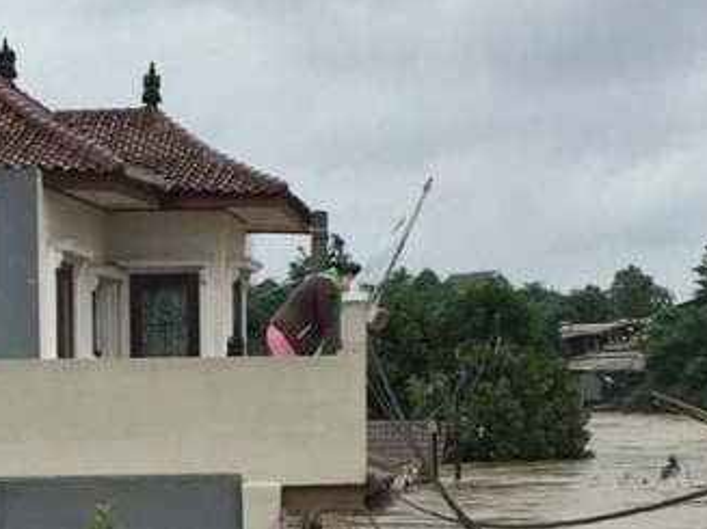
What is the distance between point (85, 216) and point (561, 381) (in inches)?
1241

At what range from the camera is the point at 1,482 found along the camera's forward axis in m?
11.8

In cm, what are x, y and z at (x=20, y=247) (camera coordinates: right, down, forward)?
(-299, -16, 1446)

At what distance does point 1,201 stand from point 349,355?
417cm

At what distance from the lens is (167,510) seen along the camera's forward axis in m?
12.0

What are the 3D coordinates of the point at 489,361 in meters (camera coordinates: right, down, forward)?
(3.80, 2.72, 45.76)

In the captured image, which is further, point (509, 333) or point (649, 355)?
point (649, 355)

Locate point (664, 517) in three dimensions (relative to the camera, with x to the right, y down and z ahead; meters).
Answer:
(6.17, 5.03, 32.73)

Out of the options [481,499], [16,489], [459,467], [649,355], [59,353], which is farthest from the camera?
[649,355]

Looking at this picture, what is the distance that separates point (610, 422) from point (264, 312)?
25503 mm

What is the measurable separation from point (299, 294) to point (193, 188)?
13.7 ft

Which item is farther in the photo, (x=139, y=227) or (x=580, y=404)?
(x=580, y=404)

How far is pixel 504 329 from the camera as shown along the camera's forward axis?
47.4m

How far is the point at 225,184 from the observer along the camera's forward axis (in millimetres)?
16998

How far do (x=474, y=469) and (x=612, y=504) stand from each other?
10.8 metres

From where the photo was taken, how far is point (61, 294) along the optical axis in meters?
15.7

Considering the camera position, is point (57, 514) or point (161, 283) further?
point (161, 283)

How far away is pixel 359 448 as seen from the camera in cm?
1198

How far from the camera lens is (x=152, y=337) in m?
17.7

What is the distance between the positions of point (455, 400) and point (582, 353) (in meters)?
35.1

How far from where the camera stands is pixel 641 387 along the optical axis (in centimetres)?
7199

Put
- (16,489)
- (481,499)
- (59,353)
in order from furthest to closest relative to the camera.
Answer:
(481,499) → (59,353) → (16,489)

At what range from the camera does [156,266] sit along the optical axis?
1759cm
